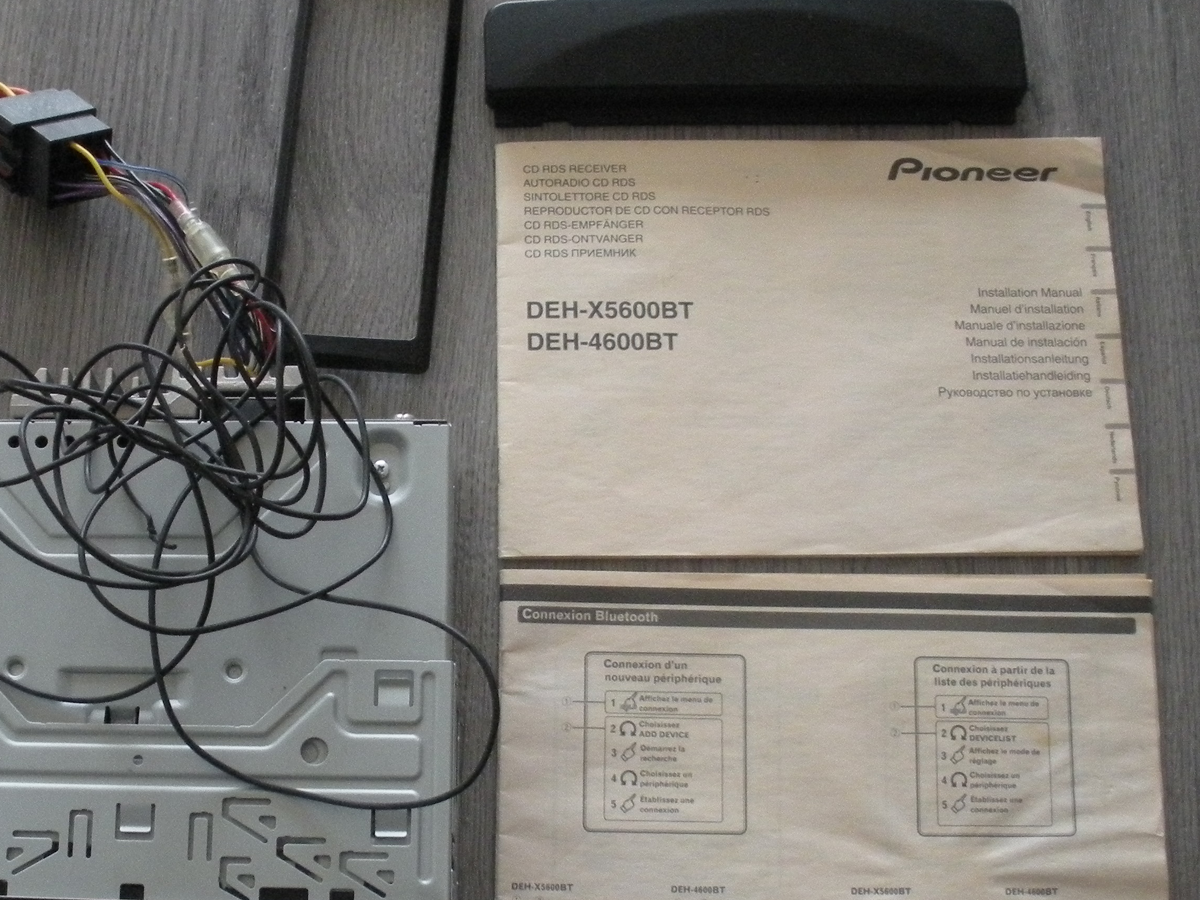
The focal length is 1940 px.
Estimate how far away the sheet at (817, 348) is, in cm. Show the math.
Opposite edges: (496, 348), (1122, 348)
True span ≈ 21.2 cm
Span in the image = 1122 - 496 = 626 px
Distance from the camera = focal length × true span / span in the image = 1940 × 21.2 / 626 = 65.7 cm
